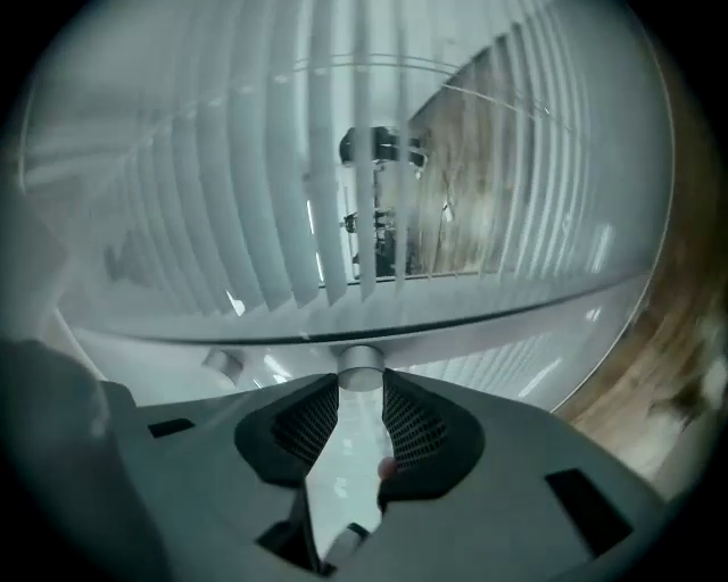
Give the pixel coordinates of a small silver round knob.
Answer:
[363,368]

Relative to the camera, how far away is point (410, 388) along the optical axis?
79mm
